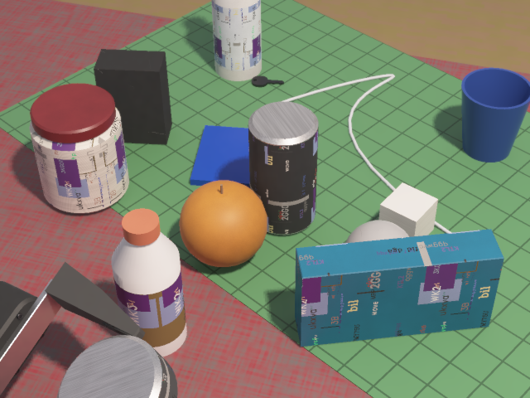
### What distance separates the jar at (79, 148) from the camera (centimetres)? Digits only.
91.8

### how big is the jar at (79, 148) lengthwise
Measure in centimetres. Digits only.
13.0

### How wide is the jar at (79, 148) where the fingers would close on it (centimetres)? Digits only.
8.8

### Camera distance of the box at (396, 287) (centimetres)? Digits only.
80.9

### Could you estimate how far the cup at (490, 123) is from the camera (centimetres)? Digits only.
98.8

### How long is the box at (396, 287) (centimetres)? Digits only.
17.7

